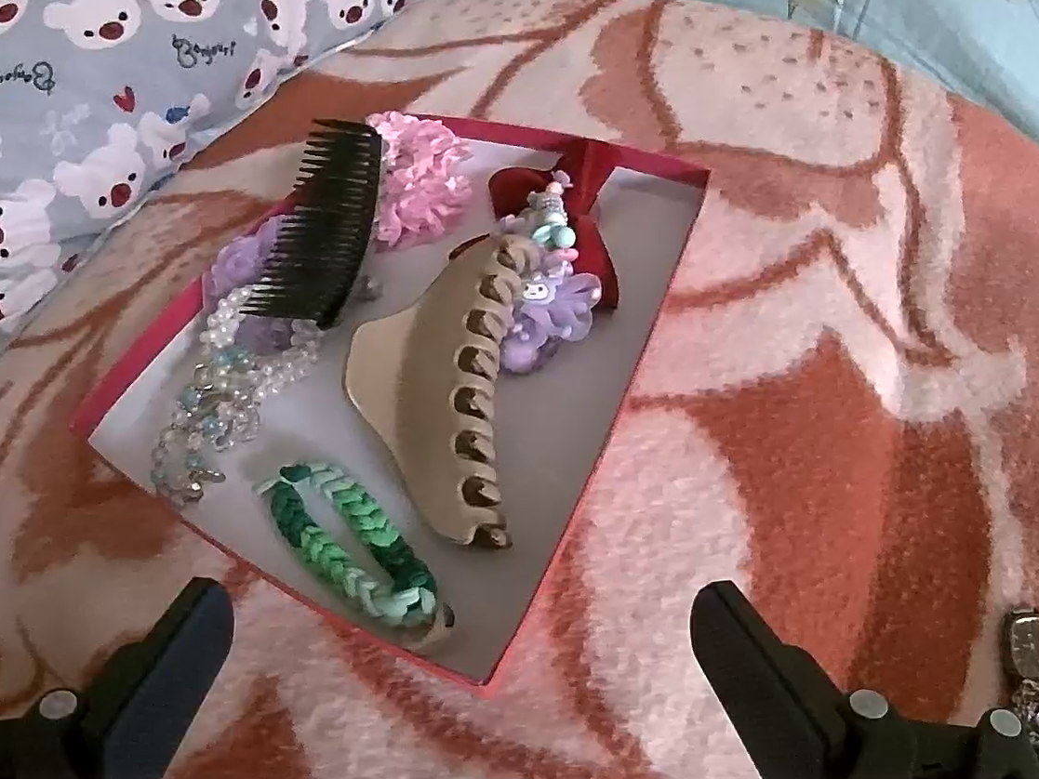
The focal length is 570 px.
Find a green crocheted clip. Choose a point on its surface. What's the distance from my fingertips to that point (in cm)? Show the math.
Where the fingertips would meet: at (460, 576), depth: about 12.9 cm
Green crocheted clip: at (406, 599), depth: about 16.9 cm
Forward = object depth - fingertip depth = 16.9 - 12.9 = 4.0 cm
Right of the fingertips: about -1.6 cm
Down from the fingertips: about 1.9 cm
Distance = sqrt(forward^2 + right^2 + down^2) = sqrt(4.0^2 + (-1.6)^2 + 1.9^2) = 4.7 cm
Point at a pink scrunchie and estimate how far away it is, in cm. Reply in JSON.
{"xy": [422, 201], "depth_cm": 28.7}
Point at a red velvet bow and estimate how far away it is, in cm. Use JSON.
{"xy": [587, 163], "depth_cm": 28.1}
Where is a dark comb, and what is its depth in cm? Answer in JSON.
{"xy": [313, 268], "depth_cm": 25.2}
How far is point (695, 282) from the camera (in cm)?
26.0
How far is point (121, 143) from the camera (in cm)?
32.5
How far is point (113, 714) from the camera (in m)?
0.066
